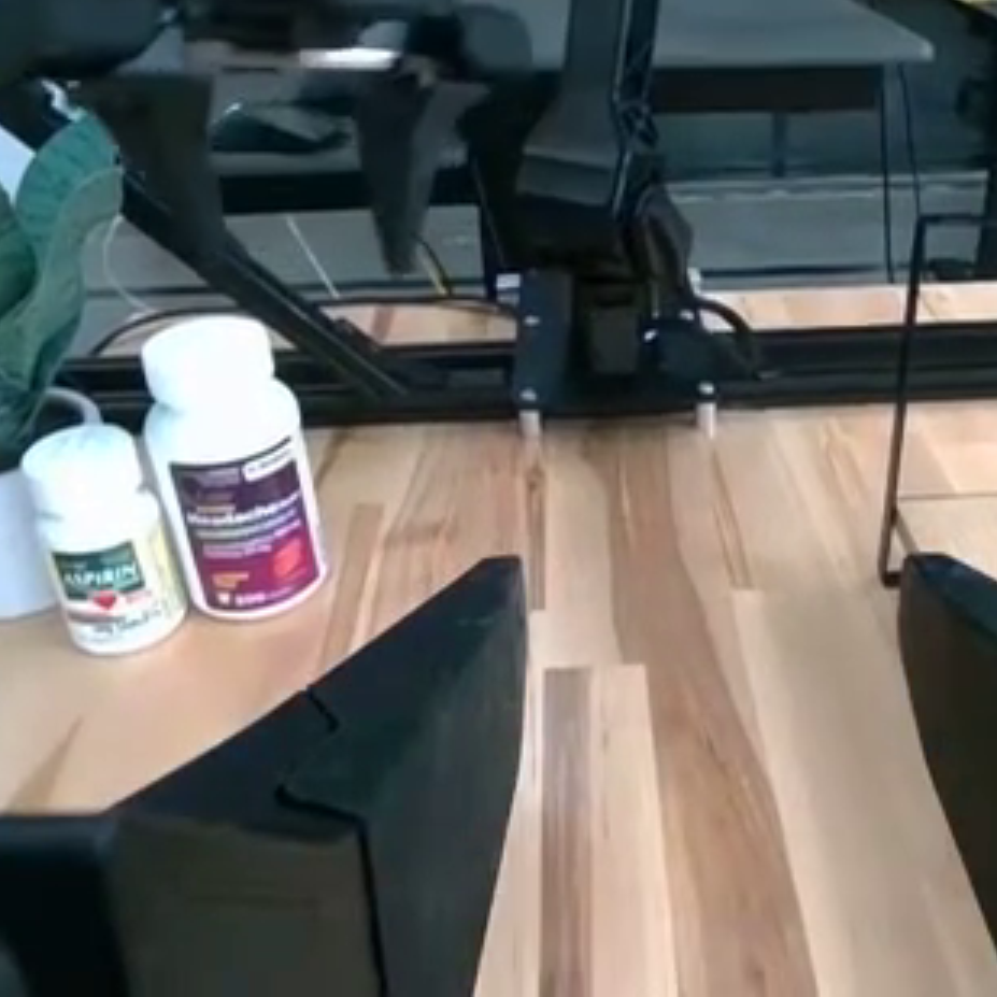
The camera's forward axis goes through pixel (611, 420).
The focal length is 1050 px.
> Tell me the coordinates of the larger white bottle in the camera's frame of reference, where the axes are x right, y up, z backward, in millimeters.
(-168, -11, -435)
